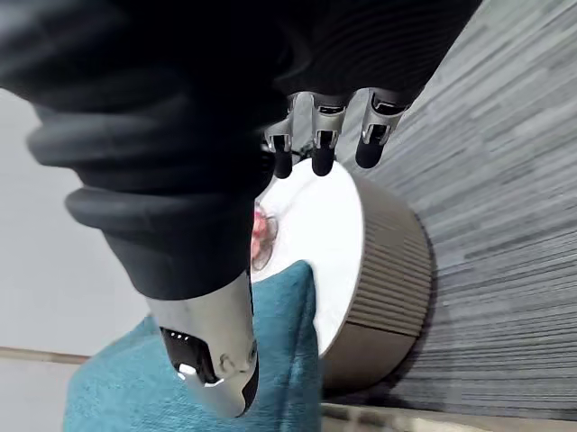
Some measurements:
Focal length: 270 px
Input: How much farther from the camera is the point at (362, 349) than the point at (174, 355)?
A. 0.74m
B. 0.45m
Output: B.
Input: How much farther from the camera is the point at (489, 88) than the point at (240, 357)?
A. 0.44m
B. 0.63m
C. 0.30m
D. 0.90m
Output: B.
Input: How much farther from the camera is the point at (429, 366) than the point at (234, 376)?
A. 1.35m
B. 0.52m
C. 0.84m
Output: B.
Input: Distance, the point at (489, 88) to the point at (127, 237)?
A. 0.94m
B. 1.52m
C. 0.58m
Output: A.
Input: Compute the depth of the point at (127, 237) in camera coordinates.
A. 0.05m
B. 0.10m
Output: A.
